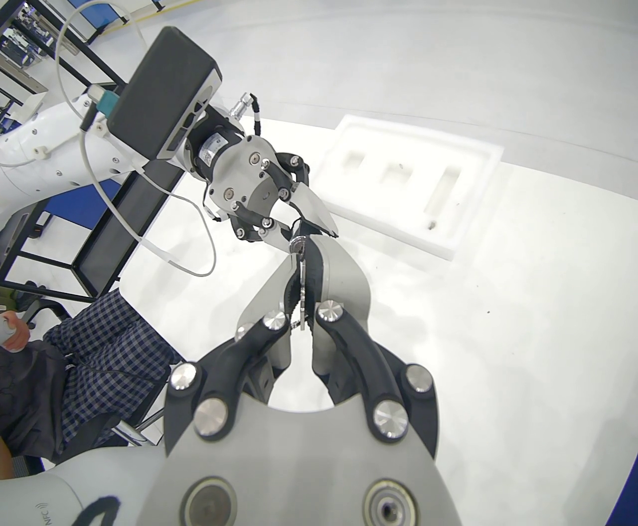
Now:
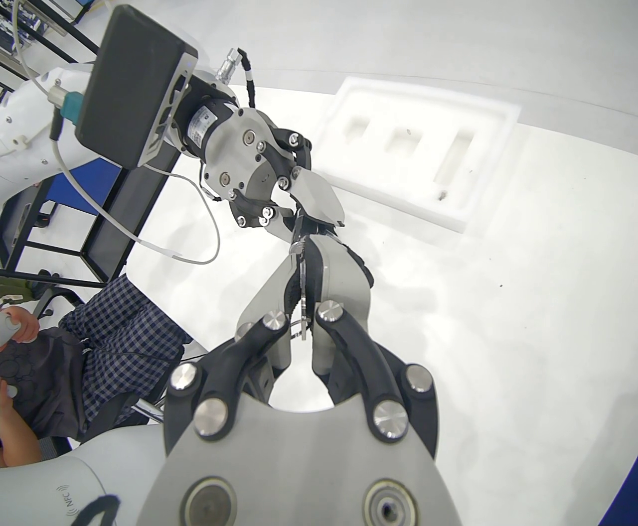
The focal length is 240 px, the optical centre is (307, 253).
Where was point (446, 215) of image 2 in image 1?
[435, 243]
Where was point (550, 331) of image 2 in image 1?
[535, 357]
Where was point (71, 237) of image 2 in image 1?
[62, 249]
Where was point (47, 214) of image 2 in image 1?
[40, 226]
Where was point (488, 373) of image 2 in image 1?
[477, 398]
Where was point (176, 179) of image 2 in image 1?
[176, 200]
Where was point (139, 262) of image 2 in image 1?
[133, 277]
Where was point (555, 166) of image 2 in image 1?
[535, 201]
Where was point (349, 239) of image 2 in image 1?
hidden
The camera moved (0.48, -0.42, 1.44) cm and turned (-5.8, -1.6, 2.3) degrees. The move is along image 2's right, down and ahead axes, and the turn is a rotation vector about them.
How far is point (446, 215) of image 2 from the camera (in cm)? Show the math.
Match in image 1: (435, 243)
Lens distortion: small
With the camera's turn undone = (435, 243) rotated by (5.8, 1.6, -2.3) degrees = (444, 213)
Disparity in x = 444 - 446 = -2 px, too small to triangulate
Depth ≈ 32.9 cm
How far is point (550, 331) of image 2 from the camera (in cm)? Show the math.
Match in image 1: (535, 357)
Lens distortion: too large to triangulate
Depth ≈ 28.2 cm
